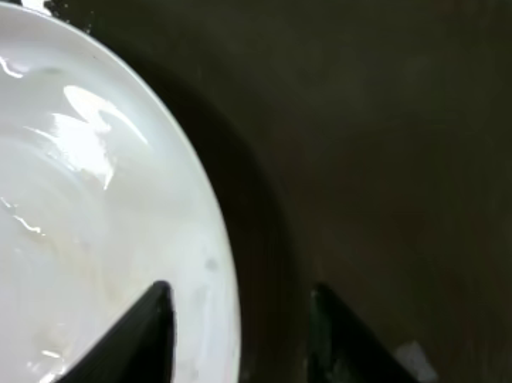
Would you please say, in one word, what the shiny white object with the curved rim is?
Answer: Plate
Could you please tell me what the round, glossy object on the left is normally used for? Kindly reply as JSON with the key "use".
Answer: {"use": "serving or holding food"}
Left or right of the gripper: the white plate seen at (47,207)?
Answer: With the gripper as reference, the white plate seen at (47,207) sits to the left.
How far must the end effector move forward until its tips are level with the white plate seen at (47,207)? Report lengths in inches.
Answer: In the gripper's forward direction, the gap from the tips to the white plate seen at (47,207) measures 2.2 inches.
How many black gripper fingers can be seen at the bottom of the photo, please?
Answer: Two gripper fingers.
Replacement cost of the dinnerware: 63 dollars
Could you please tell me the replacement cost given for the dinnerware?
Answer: The replacement cost given for the dinnerware is 63 dollars.
